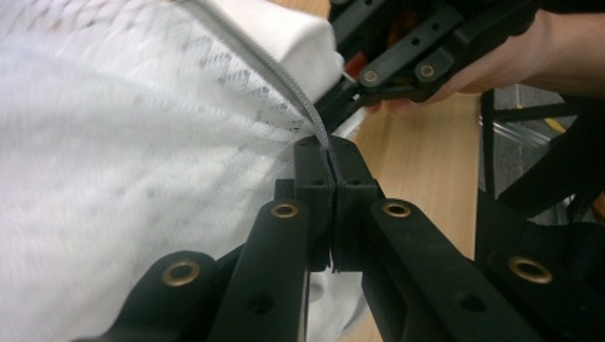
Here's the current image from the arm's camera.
The real-world distance between point (234,327) and point (540,251) is approximately 38.5 centimeters.
Point (378,20) is at a depth of 15.2 centimeters.
Point (431,244) is at a depth of 6.3 centimeters.
Measured from the camera, the closer of point (540,251) and point (234,327) is point (234,327).
A string stretched from point (440,53) to point (431,244) would measure 9.6 centimeters.
In the comparison between point (440,53) and point (226,264), the closer to the camera is point (226,264).
From the look of it, point (323,178) is 8.4 centimeters from the camera.
The distance from point (226,264) to point (378,20) is 13.8 centimeters.
